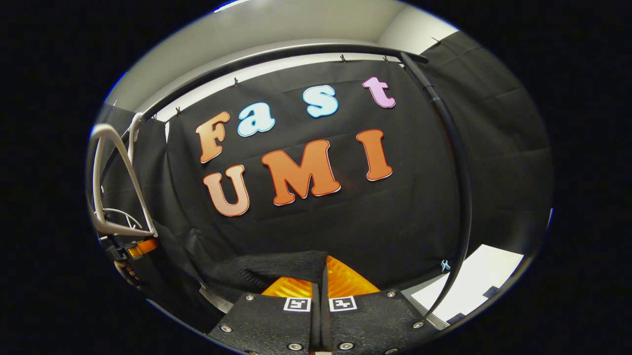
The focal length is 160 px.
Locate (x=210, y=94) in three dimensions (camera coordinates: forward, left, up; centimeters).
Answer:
(94.9, 91.3, 82.9)

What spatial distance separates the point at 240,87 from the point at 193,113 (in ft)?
1.54

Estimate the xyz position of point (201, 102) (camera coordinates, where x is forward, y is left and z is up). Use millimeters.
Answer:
(895, 946, 711)

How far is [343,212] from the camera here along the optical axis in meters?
0.83

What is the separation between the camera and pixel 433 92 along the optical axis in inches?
31.66

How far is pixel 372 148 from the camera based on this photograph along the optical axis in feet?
2.69

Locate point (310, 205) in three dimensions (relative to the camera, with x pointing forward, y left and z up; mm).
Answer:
(820, 27, -166)

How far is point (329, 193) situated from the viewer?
2.675ft

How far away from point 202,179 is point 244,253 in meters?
0.62

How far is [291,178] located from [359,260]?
0.73m

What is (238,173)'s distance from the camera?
82.9 centimetres

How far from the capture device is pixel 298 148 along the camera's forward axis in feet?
2.64

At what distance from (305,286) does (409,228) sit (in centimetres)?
101.0

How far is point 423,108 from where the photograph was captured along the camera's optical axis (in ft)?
2.80

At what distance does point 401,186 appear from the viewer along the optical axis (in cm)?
82.4

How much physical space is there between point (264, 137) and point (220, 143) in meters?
0.31

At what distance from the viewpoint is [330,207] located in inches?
32.47

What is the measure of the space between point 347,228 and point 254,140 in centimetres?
77.7
